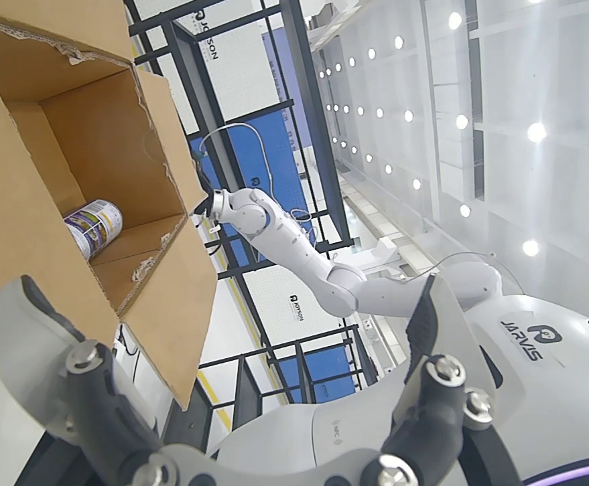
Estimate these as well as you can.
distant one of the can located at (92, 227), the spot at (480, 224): The spot at (480, 224).
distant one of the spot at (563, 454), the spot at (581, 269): The spot at (581, 269).
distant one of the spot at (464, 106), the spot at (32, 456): The spot at (464, 106).
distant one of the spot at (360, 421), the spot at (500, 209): The spot at (500, 209).
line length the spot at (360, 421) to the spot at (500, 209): 17.7 ft.
